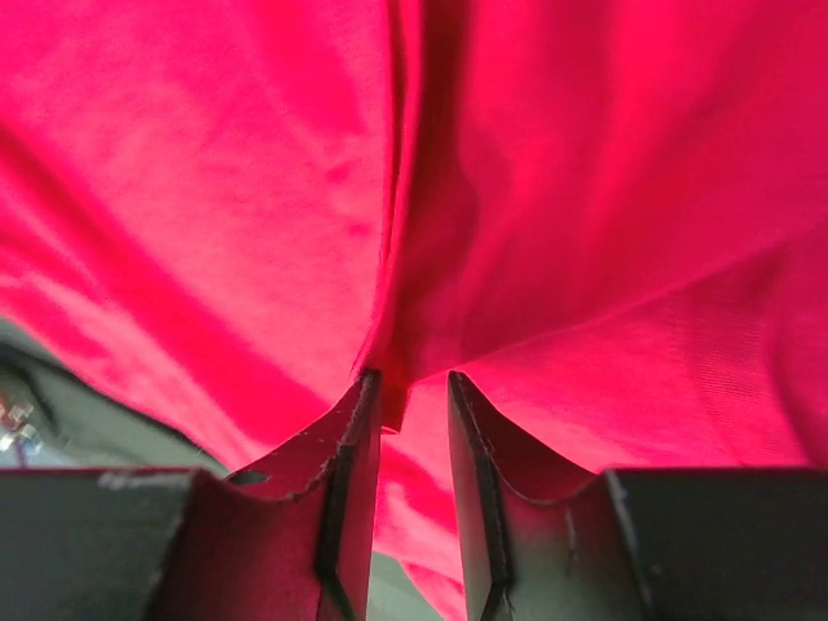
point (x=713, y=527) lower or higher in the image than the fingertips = lower
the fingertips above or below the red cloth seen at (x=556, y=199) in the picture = below
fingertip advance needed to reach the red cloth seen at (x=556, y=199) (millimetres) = 15
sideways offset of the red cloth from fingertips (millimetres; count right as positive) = +34
